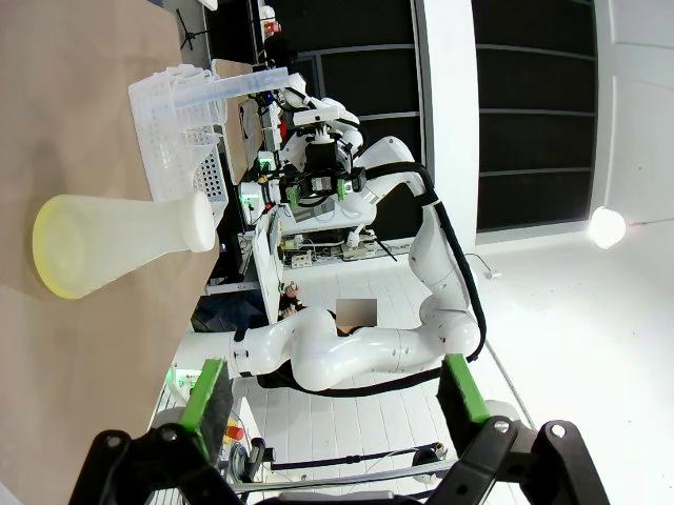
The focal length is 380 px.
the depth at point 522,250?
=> 451.9 centimetres
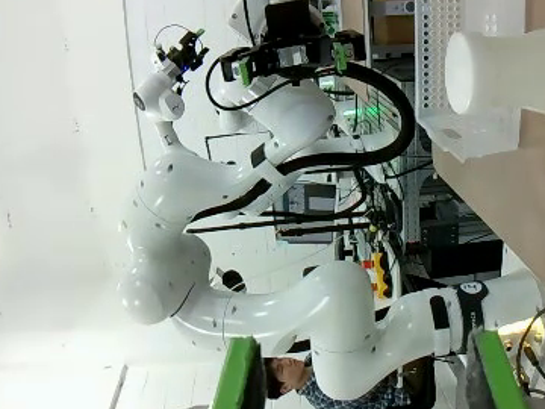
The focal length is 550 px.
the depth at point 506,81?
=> 29.7 centimetres
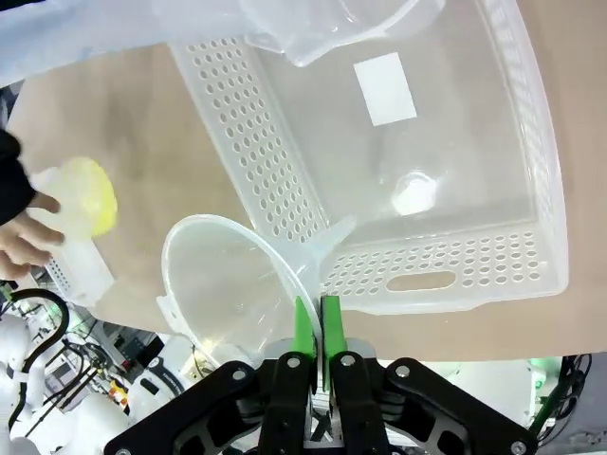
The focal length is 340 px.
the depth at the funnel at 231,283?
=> 18.4 centimetres
